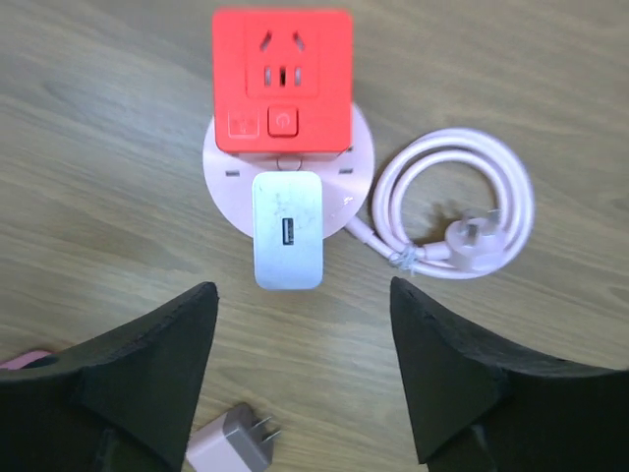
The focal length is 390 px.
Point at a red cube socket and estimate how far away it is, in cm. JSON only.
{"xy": [282, 61], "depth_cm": 15.9}
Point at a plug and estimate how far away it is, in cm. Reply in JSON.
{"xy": [475, 240], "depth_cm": 23.4}
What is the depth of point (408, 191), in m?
0.258
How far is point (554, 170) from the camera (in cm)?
26.2
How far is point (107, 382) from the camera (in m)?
0.075
